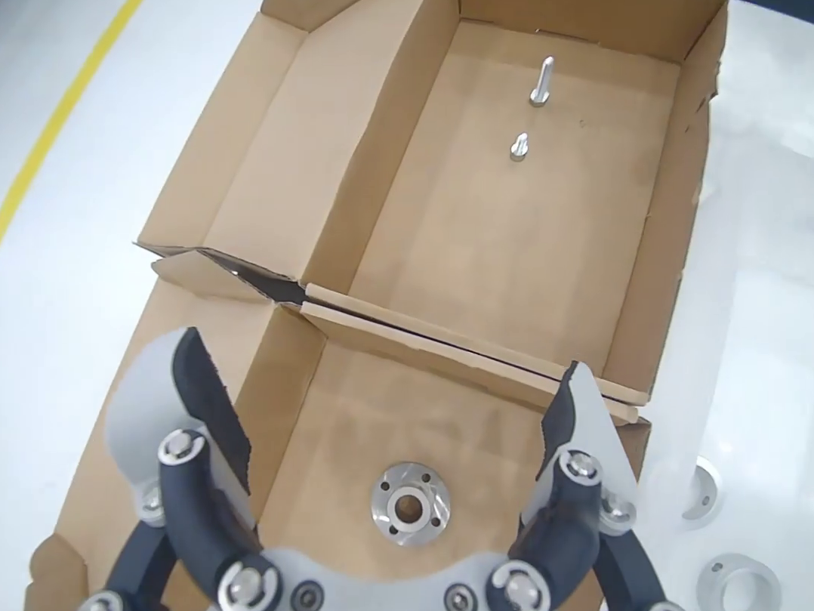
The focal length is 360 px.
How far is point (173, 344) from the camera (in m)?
0.093
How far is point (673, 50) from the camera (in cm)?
27.8
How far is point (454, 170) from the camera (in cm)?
30.3
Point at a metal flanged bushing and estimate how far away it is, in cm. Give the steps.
Pixel: (410, 496)
Edges: (410, 462), (410, 544)
Size in pixels = 544 - 462 = 82 px
Physical size ≈ 5.6 cm
Distance from the camera = focal length · physical size / size in pixels = 360 · 5.6 / 82 = 24.6 cm
